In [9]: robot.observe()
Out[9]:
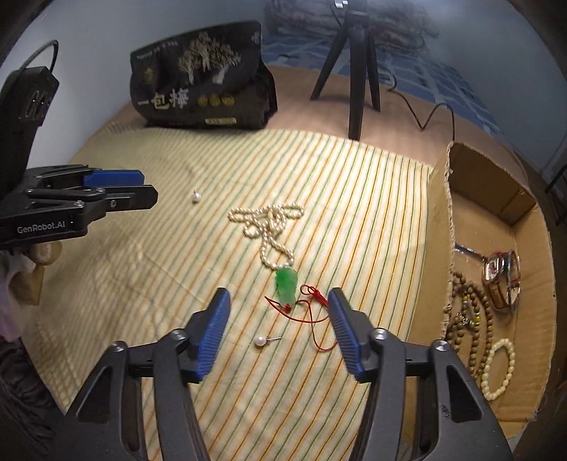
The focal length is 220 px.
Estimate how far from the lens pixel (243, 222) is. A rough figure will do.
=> about 19 centimetres
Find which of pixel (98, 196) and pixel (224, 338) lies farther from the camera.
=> pixel (224, 338)
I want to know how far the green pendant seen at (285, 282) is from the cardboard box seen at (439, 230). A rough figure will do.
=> about 13 centimetres
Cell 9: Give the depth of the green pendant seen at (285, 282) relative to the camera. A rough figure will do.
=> about 16 centimetres
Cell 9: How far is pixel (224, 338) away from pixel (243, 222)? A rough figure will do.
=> about 10 centimetres
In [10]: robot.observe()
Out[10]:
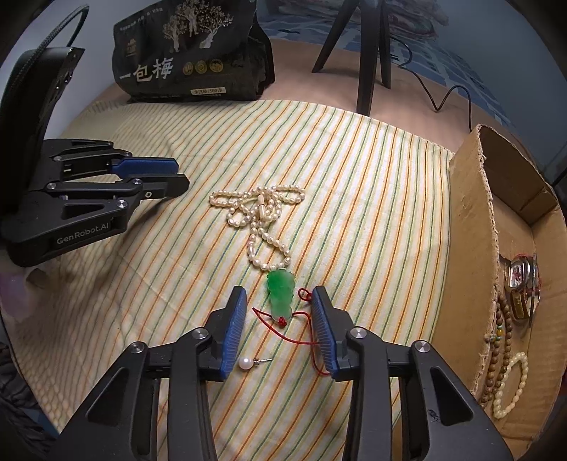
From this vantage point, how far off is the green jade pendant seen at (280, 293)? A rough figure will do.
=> about 12 centimetres
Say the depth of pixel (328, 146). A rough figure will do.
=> about 17 centimetres
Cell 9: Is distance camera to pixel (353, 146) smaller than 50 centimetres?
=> yes
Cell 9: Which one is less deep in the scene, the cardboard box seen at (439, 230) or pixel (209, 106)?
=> the cardboard box seen at (439, 230)
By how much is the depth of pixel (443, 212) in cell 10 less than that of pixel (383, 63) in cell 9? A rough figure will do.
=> 34 centimetres
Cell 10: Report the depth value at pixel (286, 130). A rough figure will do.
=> about 18 centimetres
